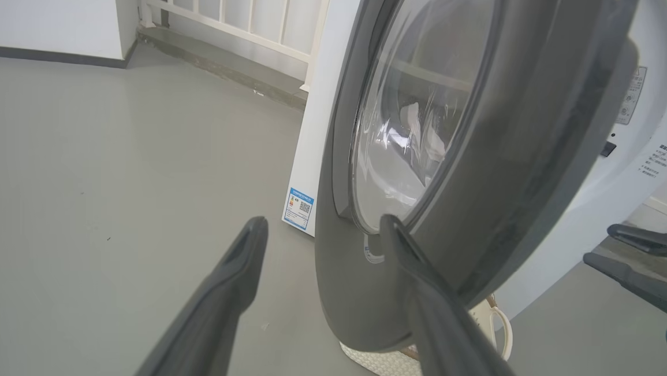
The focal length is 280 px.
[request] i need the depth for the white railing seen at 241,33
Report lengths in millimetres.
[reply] 1332 mm
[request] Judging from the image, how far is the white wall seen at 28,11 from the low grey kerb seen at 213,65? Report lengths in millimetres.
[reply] 659 mm
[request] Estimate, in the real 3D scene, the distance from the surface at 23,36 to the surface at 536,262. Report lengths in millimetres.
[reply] 1717 mm
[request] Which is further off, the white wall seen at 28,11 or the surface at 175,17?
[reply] The surface at 175,17
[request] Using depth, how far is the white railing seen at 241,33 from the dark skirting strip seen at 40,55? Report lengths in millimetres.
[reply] 798 mm
